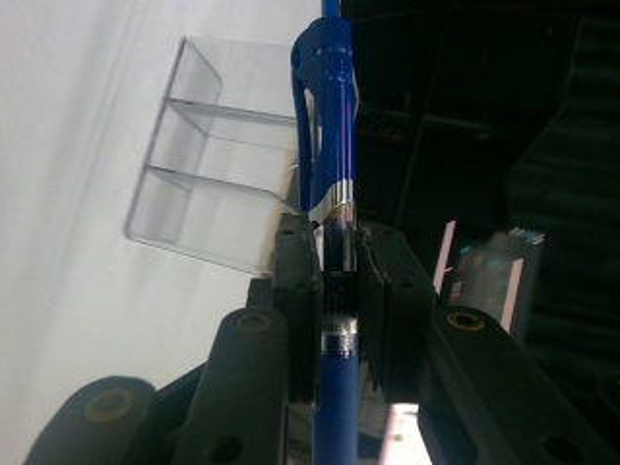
### Any organizer in view? Answer yes or no.
yes

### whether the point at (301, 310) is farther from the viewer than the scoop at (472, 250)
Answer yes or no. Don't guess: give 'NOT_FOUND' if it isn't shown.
NOT_FOUND

### Check if the point at (150, 206) is closer to camera than the point at (605, 338). Answer yes or no.
yes

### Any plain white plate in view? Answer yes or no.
no

### Would you say the point at (558, 62) lies more than 1 meter from where the camera is? Answer yes or no.
yes

